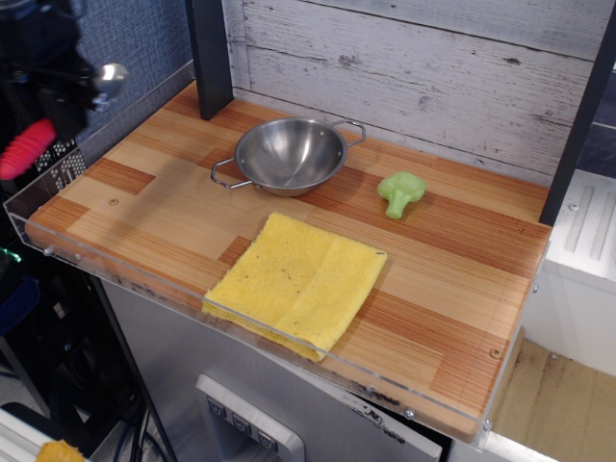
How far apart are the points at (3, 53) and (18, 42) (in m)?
0.023
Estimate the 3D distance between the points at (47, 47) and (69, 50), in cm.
1.4
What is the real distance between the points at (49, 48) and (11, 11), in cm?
3.7
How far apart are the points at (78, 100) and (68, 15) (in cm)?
5.5
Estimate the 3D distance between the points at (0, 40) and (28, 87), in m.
0.041
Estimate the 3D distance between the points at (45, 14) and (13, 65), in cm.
4.0
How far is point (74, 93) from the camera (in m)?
0.388
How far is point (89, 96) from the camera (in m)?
0.385
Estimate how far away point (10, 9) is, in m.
0.343
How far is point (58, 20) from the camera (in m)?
0.380
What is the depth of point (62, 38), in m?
0.388
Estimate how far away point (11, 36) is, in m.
0.363
